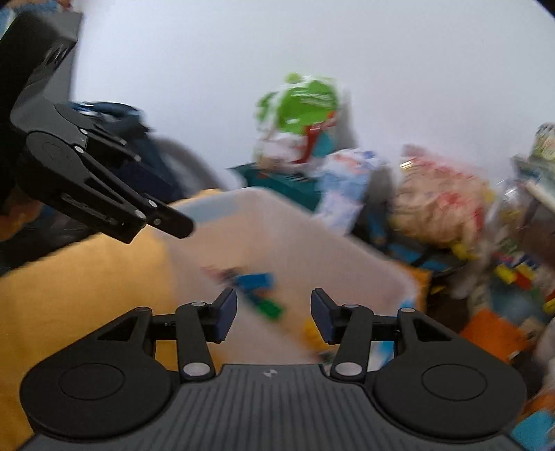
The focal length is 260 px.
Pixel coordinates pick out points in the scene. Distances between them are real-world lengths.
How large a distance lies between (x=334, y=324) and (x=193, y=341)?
0.05 metres

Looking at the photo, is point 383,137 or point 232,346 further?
point 383,137

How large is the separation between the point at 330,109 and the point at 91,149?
21.39 inches

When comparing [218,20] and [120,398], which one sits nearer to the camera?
[120,398]

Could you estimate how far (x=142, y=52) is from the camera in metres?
0.91

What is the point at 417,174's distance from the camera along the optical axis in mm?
510

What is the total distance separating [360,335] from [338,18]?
30.41 inches

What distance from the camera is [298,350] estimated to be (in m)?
0.17

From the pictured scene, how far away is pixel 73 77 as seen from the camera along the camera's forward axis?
4.573 feet

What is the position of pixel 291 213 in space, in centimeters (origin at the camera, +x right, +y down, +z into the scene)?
(2.6, -2.3, 35.3)

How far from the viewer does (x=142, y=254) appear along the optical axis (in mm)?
396

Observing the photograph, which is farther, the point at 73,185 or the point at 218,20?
the point at 218,20

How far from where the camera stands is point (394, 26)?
45.5cm

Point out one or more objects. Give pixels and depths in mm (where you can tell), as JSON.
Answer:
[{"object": "yellow brick", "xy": [312, 335]}, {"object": "blue brick", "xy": [255, 281], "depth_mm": 383}, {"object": "container", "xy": [312, 242], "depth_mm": 341}, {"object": "green brick", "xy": [269, 308], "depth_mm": 349}]

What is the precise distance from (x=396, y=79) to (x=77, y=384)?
2.394 ft

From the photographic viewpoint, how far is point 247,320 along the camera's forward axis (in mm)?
210

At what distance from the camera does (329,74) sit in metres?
0.61

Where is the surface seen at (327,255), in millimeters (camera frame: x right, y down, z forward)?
(70, 31, 330)
